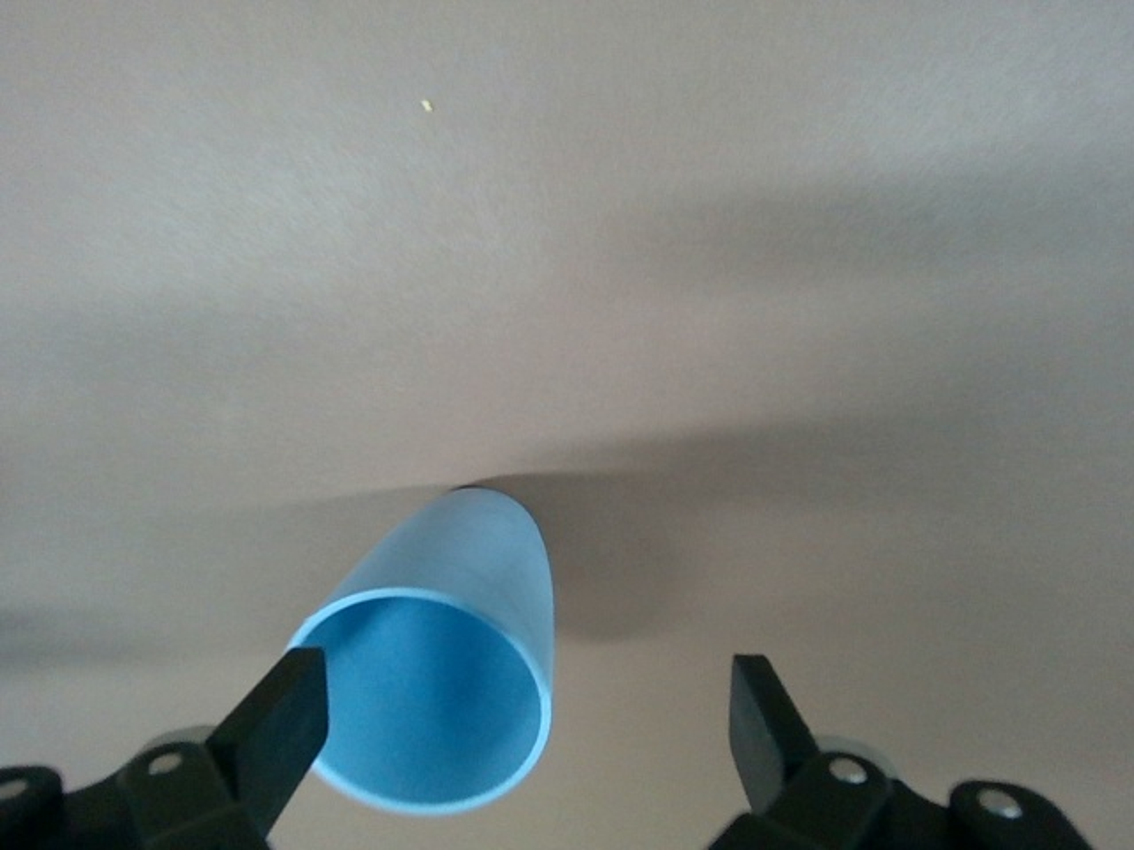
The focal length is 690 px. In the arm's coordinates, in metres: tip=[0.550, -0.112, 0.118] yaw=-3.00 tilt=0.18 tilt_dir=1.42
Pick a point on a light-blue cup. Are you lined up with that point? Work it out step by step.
Light-blue cup: pixel (445, 657)
Going straight down, the gripper lands at: (539, 637)
Error right in the picture ≈ -0.044 m
Error up in the picture ≈ -0.049 m
Picture right, in the arm's axes = (cos(yaw), sin(yaw)) = (cos(-3.00), sin(-3.00)) = (-0.990, -0.141)
Picture up, in the arm's axes = (-sin(yaw), cos(yaw)) = (0.141, -0.990)
Move = error right * picture right + error up * picture up = -0.044 * (-0.990, -0.141) + (-0.049) * (0.141, -0.990) = (0.037, 0.055) m
Goal = tip + move = (0.550, -0.112) + (0.037, 0.055) = (0.587, -0.057) m
Length of the move = sqrt(0.037^2 + 0.055^2) = 0.066 m
Lined up (within 0.02 m)? 0.066 >= 0.02, so no
